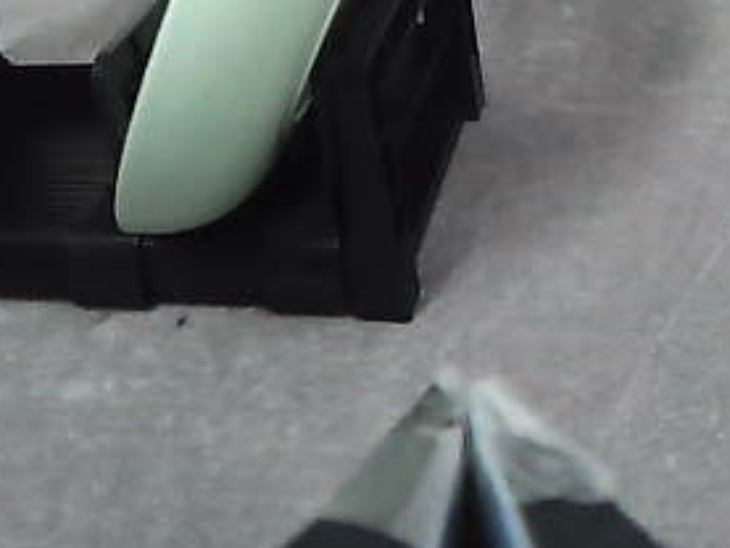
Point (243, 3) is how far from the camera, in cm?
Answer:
Somewhere near 24 centimetres.
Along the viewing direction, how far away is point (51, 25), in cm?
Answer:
Roughly 52 centimetres from the viewpoint.
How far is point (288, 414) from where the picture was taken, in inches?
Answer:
Its depth is about 12 inches.
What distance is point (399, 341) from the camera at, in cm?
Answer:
It's 32 centimetres away.
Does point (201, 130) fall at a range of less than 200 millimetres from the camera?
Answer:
No
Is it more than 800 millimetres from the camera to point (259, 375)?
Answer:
No
